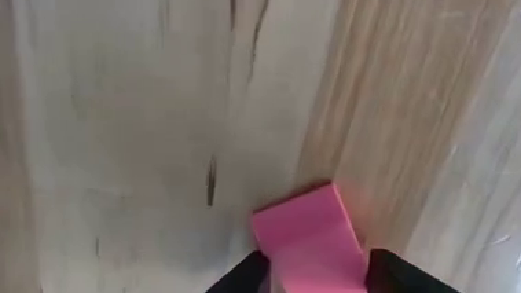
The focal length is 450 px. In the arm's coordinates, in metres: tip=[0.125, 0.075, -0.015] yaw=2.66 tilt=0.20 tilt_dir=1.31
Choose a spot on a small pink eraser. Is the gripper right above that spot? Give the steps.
Small pink eraser: at (304, 231)
Where the gripper would land: (326, 268)
Error right in the picture ≈ -0.007 m
Error up in the picture ≈ 0.013 m
Picture right, in the arm's axes = (cos(yaw), sin(yaw)) = (cos(2.66), sin(2.66)) = (-0.886, 0.463)
Picture up, in the arm's axes = (-sin(yaw), cos(yaw)) = (-0.463, -0.886)
Move = error right × picture right + error up × picture up = -0.007 × (-0.886, 0.463) + 0.013 × (-0.463, -0.886) = (0.000, -0.015) m
Target = tip + move = (0.125, 0.075) + (0.000, -0.015) = (0.125, 0.060) m
Length of the move = √(0.000² + (-0.015)²) = 0.015 m
Lined up (within 0.02 m)? 0.015 < 0.02, so yes
